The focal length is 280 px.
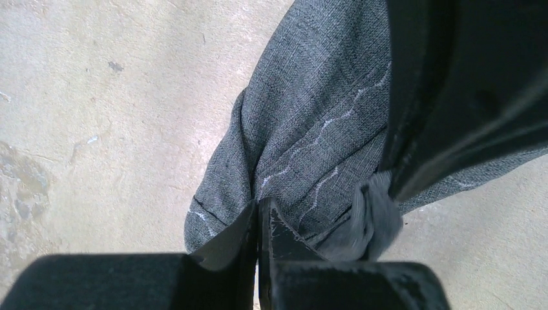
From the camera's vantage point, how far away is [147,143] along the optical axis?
0.599 feet

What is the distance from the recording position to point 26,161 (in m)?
0.20

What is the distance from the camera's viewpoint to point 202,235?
0.524 ft

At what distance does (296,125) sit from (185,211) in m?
0.10

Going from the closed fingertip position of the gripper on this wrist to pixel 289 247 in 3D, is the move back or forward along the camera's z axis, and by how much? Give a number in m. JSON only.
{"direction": "back", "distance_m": 0.063}

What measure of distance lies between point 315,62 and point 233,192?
8.0 cm

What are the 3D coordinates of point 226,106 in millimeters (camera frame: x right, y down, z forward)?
(-31, -31, 169)

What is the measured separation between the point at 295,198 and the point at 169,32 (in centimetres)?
12.4

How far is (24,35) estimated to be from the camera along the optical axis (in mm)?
184

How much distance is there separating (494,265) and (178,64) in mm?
221

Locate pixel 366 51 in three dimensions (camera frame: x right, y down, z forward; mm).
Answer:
(42, -51, 132)

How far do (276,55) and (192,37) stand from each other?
2.33 inches

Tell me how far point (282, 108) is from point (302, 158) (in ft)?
0.09

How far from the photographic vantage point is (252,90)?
5.68 inches

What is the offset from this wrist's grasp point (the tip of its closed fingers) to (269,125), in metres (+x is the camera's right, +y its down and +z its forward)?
(0.003, -0.042, 0.002)

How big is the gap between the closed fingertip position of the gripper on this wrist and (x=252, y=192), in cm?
1.0

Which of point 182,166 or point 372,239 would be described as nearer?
point 372,239

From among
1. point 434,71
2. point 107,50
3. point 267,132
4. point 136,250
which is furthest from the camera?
point 136,250

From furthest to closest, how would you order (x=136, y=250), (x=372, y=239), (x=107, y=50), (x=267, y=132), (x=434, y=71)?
(x=136, y=250)
(x=107, y=50)
(x=267, y=132)
(x=372, y=239)
(x=434, y=71)

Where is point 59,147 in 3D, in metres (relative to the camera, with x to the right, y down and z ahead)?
(-0.156, -0.007, 0.195)

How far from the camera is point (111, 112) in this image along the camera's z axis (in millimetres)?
183

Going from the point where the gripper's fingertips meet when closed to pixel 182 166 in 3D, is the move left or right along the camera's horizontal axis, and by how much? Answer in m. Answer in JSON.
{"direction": "left", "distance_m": 0.055}

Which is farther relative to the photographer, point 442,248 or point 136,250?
point 136,250

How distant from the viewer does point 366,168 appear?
14.2 centimetres

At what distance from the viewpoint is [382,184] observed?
13.2 cm

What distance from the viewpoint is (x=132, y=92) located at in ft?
0.58

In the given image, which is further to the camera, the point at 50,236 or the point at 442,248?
the point at 50,236
